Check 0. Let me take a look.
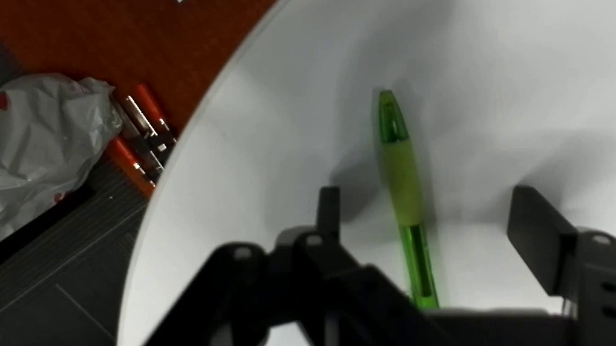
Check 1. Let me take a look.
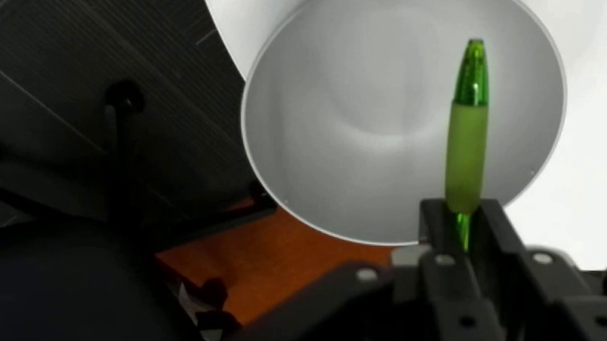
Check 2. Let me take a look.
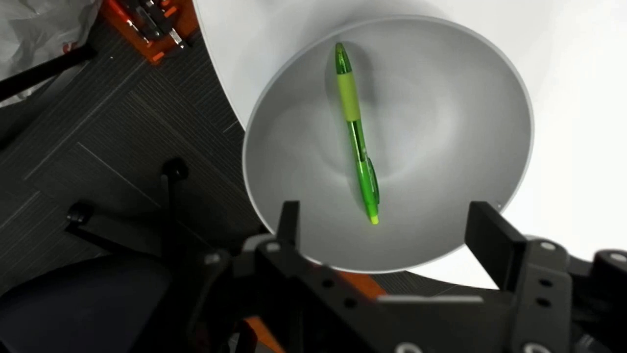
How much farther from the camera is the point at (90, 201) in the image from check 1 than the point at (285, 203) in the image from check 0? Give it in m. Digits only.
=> 1.251
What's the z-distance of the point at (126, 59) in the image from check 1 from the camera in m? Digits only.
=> 1.187
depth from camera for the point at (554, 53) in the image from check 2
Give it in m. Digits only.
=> 0.245
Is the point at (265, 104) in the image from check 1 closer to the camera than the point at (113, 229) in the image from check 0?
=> Yes.
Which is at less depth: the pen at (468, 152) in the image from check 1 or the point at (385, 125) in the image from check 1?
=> pen at (468, 152) in the image from check 1
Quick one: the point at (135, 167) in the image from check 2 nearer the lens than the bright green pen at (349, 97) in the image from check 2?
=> No.
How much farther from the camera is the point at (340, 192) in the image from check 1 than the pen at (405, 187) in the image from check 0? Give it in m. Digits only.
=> 0.186
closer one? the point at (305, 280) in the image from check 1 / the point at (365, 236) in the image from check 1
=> point at (365, 236) in the image from check 1
